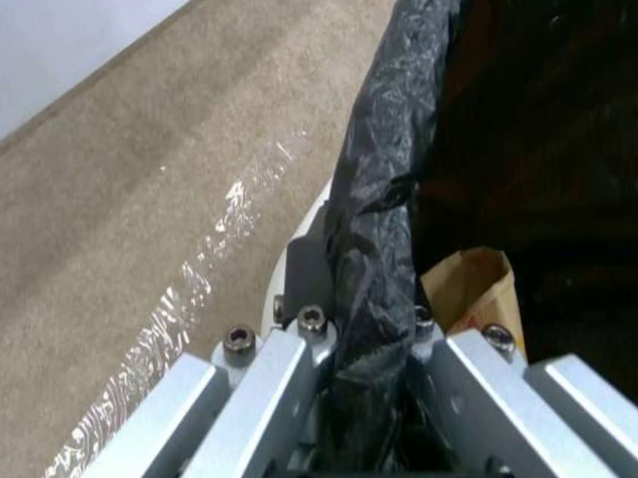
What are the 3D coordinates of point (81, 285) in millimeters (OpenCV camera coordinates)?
(-255, 37, 385)

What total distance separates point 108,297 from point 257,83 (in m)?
0.315

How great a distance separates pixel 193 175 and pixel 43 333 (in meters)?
0.207

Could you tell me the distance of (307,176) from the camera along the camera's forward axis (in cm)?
52.3

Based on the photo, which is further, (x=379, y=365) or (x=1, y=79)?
(x=1, y=79)

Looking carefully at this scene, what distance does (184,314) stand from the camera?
0.404 m

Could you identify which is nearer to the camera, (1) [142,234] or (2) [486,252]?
(2) [486,252]

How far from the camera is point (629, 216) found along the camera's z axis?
19.6 cm

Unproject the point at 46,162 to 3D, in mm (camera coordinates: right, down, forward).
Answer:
(-324, -68, 422)

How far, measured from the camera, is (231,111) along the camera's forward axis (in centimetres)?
52.7

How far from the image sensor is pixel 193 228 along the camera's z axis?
444 mm

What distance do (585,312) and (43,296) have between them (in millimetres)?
465

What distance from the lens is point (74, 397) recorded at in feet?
1.139

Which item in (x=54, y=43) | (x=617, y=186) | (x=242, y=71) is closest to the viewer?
(x=617, y=186)

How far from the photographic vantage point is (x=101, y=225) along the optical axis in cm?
41.3

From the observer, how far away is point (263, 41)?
59.9cm

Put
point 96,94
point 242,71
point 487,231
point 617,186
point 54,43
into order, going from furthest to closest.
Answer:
point 242,71 → point 96,94 → point 54,43 → point 487,231 → point 617,186

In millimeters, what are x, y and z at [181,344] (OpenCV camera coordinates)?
(-148, 85, 393)

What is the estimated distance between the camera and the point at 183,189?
0.459 meters

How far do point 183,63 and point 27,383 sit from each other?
1.198 ft

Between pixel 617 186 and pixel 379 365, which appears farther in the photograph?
pixel 617 186

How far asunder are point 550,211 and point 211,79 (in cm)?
46.5

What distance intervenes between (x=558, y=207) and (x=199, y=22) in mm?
544
